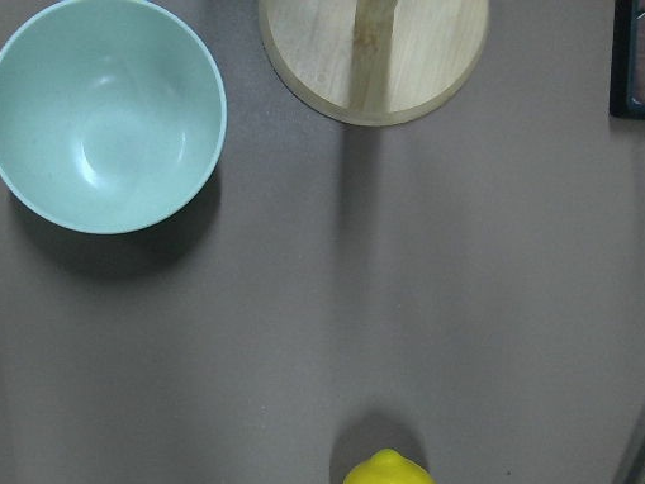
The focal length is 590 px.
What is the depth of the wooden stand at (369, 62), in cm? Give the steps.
Real size: about 13.1 cm
Edge pixels: (271, 62), (475, 62)
Size in the image = 475 - 271 = 204 px
Depth = focal length * real size / size in the image = 590 * 13.1 / 204 = 37.9 cm
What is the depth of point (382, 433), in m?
0.380
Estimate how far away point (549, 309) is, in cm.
38.5
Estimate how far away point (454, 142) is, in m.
0.386
